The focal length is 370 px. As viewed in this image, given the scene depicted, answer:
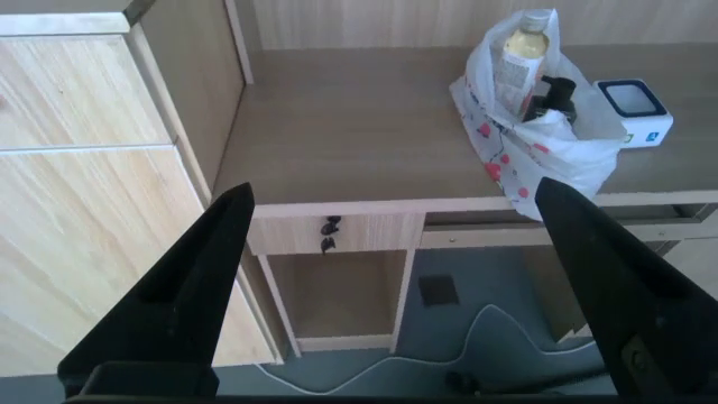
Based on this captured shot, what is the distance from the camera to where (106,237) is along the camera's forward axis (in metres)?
0.50

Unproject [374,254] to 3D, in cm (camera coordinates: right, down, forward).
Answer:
(4.6, 12.3, 102.7)

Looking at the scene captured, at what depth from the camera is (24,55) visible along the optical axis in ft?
1.06

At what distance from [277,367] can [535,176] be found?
2.551ft

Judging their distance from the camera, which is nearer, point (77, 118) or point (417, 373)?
point (77, 118)

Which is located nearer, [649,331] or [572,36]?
[649,331]

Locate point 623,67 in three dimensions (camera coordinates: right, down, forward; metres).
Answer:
(0.524, -0.282, 0.716)

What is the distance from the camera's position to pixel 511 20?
54.1 cm

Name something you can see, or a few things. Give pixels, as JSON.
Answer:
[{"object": "bag", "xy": [539, 112]}]

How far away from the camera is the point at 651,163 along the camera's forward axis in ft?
1.80

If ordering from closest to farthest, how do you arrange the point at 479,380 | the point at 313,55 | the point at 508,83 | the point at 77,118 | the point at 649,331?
the point at 649,331 → the point at 77,118 → the point at 508,83 → the point at 313,55 → the point at 479,380

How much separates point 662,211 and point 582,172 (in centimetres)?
28.4

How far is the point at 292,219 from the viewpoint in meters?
0.52

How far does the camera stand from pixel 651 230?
60.0cm

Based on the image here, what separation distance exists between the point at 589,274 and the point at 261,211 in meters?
0.43

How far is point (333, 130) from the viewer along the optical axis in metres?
0.58

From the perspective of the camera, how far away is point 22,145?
0.39 m

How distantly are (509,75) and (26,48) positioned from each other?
571 mm
